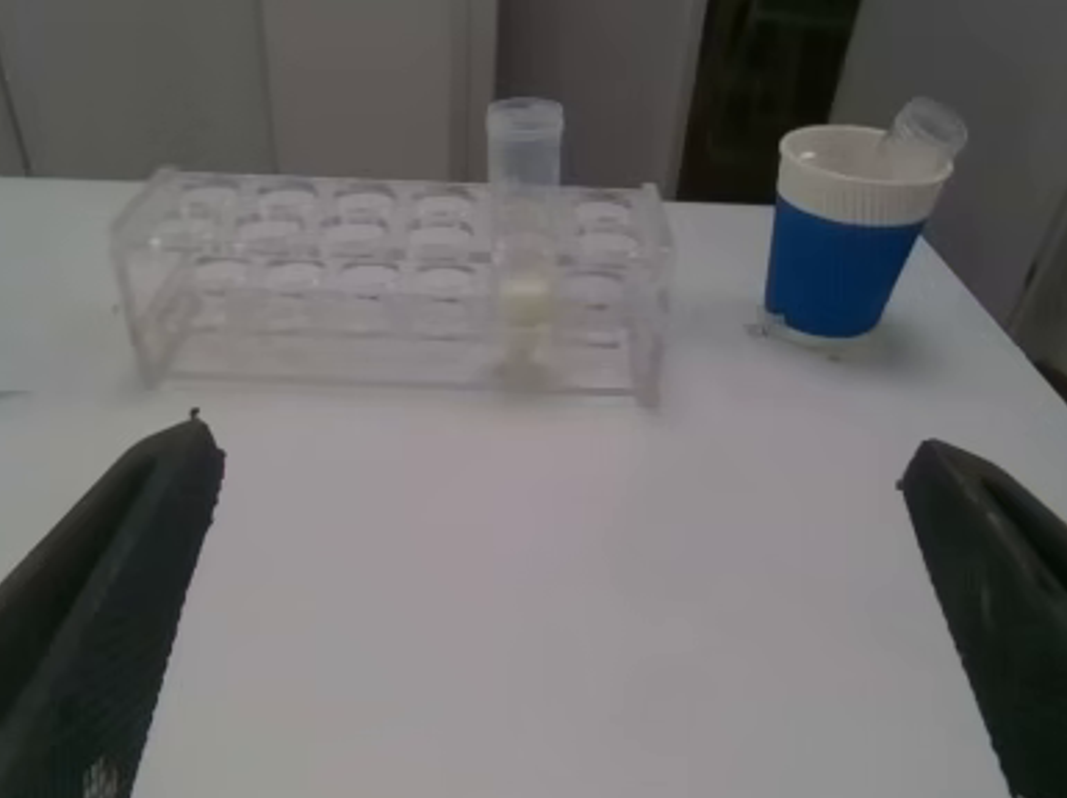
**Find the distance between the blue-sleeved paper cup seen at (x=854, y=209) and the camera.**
40.5 cm

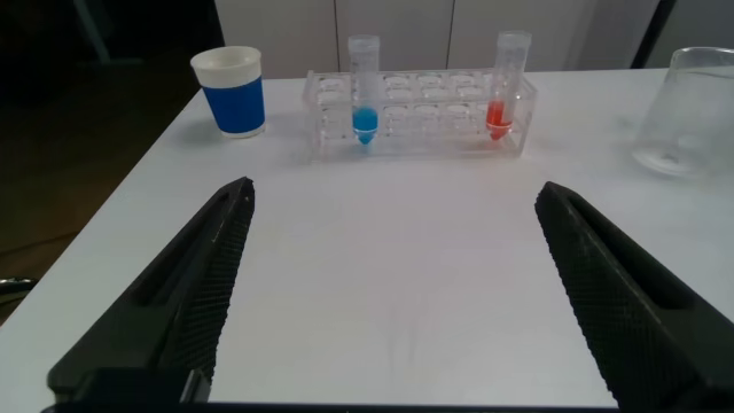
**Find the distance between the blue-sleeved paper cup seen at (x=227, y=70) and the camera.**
39.8 cm

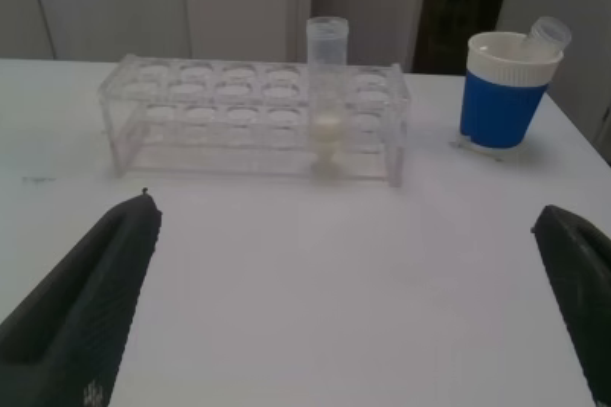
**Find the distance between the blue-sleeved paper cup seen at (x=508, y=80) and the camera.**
40.4 cm

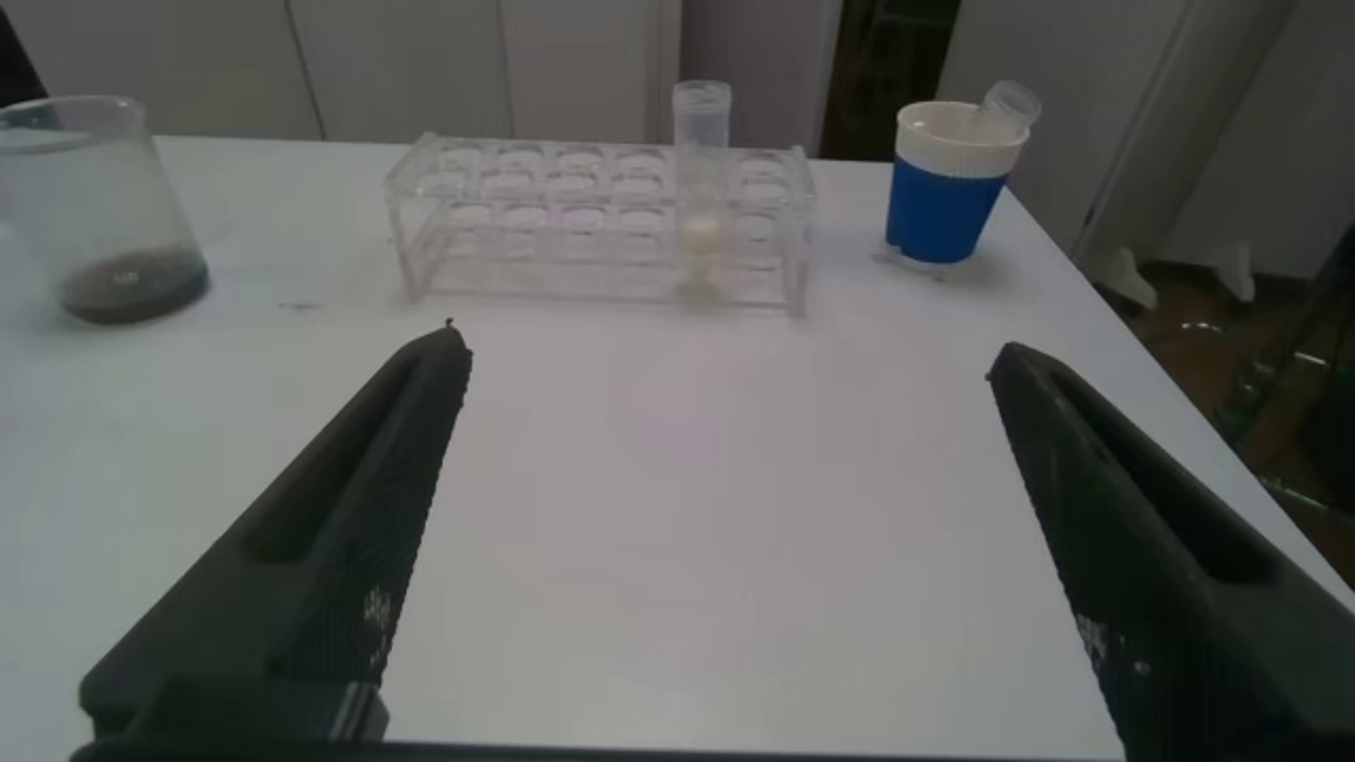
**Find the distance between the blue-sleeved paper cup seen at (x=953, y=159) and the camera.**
40.1 cm

